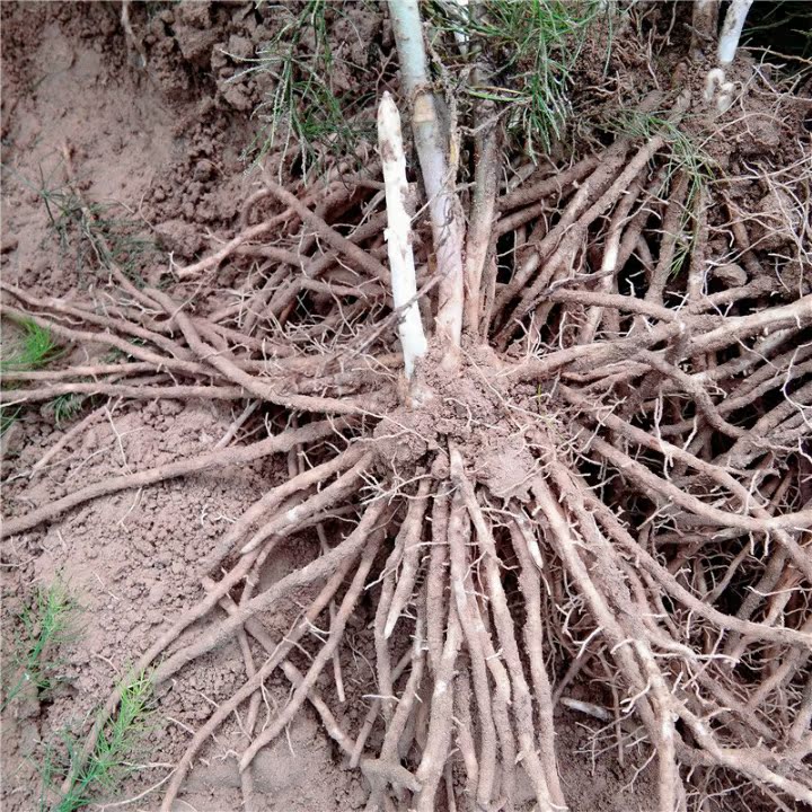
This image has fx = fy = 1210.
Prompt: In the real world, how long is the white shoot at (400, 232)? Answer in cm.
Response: 16.5

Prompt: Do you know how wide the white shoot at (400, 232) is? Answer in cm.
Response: 1.4

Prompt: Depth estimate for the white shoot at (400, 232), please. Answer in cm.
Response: 69.7

